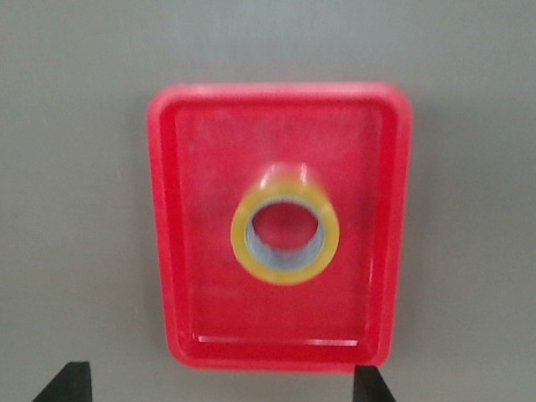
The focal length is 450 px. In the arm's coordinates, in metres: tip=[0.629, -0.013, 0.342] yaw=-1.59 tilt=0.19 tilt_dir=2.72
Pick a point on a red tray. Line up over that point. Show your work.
Red tray: at (334, 139)
Spot straight below the gripper: (265, 186)
Error right in the image: about 0.073 m
Error up in the image: about 0.043 m
Image right, in the arm's axes = (cos(yaw), sin(yaw)) = (cos(-1.59), sin(-1.59)) = (-0.019, -1.000)
Image up, in the arm's axes = (-sin(yaw), cos(yaw)) = (1.000, -0.019)
Move = error right * image right + error up * image up = 0.073 * (-0.019, -1.000) + 0.043 * (1.000, -0.019) = (0.042, -0.074) m
Goal = tip + move = (0.629, -0.013) + (0.042, -0.074) = (0.671, -0.087) m
Distance to move = sqrt(0.042^2 + (-0.074)^2) = 0.085 m
Lined up to begin with (within 0.02 m)? 0.085 >= 0.02, so no
